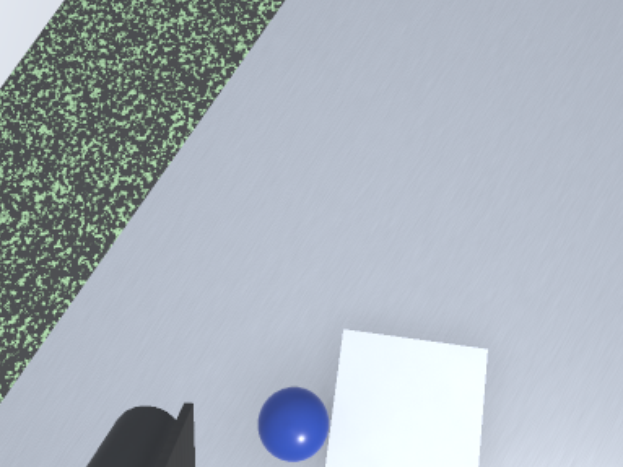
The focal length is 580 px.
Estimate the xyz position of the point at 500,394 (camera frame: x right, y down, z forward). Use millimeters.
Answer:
(110, 94, 333)

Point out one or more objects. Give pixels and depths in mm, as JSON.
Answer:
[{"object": "tile", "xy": [407, 415], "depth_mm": 328}, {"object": "ball", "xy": [293, 423], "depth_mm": 302}]

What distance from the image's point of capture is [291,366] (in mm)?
348

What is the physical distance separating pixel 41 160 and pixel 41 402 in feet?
0.519

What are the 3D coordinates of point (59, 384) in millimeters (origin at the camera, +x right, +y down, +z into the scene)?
(-155, 93, 358)

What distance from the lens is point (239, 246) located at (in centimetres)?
36.7

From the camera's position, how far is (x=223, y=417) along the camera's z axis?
1.131 ft

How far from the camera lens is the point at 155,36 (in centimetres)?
40.6

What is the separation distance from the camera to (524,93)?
37.2 centimetres

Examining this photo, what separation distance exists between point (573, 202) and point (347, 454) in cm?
20.5

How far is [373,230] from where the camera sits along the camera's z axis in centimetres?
36.1

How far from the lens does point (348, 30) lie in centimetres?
39.3

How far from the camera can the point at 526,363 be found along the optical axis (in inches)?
13.22

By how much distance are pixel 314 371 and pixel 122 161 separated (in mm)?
187
